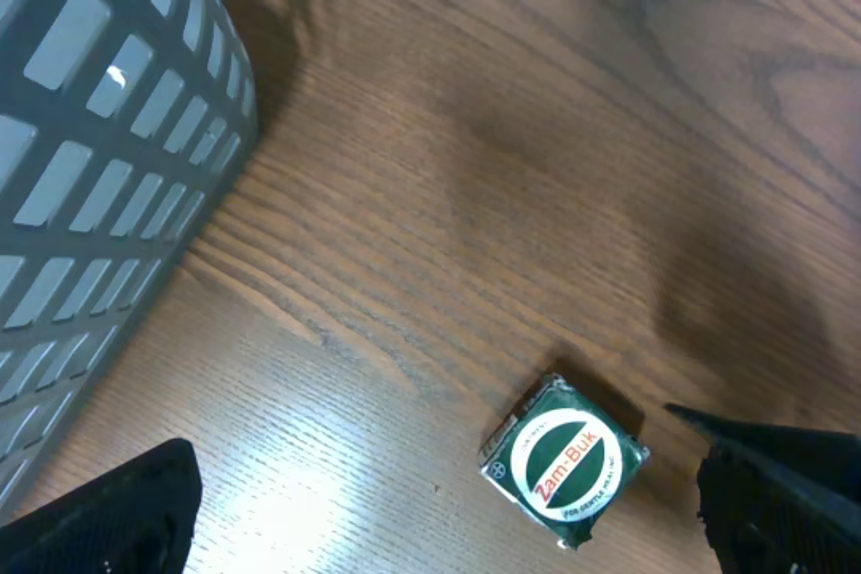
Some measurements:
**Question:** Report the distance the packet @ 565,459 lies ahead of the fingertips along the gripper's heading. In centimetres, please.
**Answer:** 13

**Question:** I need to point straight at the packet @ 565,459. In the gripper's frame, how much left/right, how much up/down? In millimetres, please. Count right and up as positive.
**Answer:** [+61, -121]

